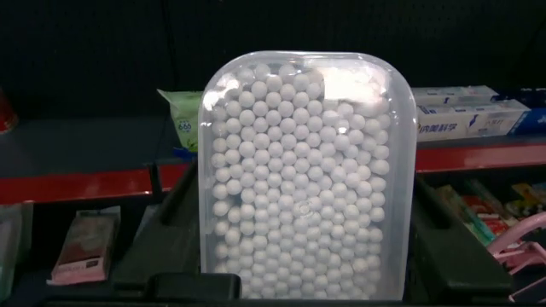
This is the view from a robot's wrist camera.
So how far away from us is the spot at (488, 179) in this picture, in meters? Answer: Approximately 0.938 meters.
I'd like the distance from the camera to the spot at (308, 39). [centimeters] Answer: Approximately 60.7 centimeters.
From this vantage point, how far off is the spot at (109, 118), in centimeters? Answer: Approximately 48.4 centimeters.
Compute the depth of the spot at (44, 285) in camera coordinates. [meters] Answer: Approximately 0.668 meters.
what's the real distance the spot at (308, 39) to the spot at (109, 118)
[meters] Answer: Approximately 0.430 meters.
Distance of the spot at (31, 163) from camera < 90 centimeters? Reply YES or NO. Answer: YES.
